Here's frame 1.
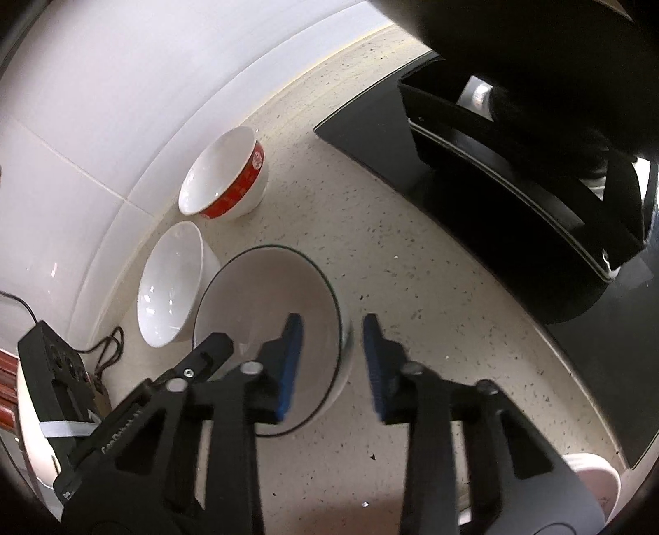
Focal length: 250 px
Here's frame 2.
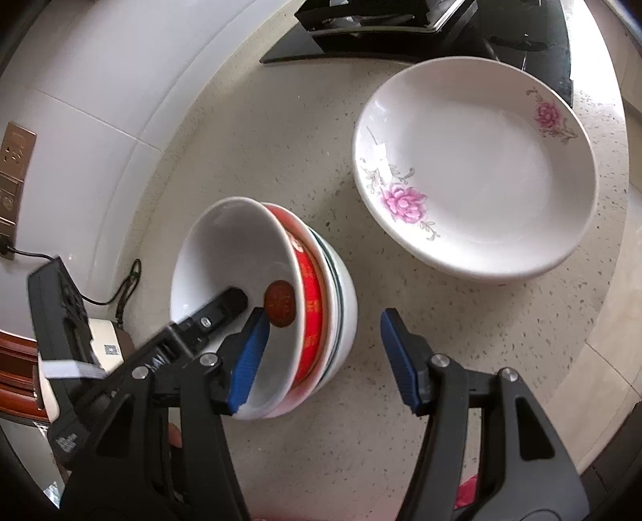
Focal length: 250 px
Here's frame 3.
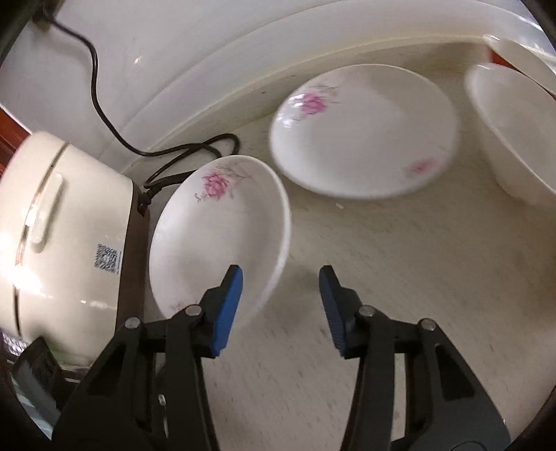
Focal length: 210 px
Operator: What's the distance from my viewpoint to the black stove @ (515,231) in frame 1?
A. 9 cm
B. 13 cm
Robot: B.
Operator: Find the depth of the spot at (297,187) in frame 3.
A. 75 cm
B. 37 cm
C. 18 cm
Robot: C.
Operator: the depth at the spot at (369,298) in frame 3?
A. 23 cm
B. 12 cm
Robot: B.
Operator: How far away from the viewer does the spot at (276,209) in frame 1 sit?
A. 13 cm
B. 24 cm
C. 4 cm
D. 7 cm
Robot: B.
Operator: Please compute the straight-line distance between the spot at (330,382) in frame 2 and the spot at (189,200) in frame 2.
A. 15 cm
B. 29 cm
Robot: B.
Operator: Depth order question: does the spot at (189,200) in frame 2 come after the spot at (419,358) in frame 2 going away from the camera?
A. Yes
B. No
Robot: A.
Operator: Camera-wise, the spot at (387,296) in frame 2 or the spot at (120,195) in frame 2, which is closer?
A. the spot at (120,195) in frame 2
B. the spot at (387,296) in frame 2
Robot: B.
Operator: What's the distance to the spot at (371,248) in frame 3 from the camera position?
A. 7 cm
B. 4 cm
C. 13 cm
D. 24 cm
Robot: C.
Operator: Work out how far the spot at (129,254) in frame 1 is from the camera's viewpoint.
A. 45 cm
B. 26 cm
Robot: B.
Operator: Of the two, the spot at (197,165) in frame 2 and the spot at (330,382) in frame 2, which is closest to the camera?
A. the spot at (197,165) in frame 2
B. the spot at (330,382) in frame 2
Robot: B.
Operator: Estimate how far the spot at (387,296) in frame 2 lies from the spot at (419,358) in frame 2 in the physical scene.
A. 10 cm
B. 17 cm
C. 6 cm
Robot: C.
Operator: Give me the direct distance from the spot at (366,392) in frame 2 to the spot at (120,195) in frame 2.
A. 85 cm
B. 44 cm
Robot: B.
